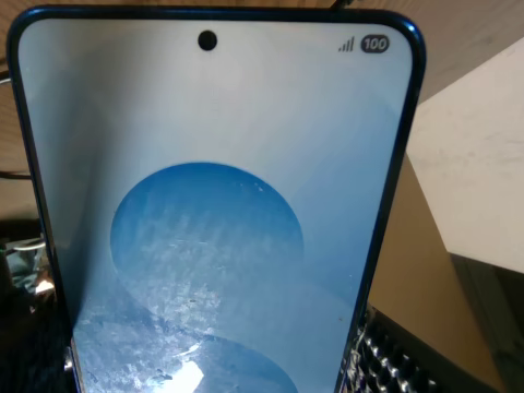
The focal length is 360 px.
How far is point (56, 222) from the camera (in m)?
0.079
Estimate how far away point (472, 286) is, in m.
0.845
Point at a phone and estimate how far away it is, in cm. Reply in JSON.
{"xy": [215, 119], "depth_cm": 7.0}
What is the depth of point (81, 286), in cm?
8.5
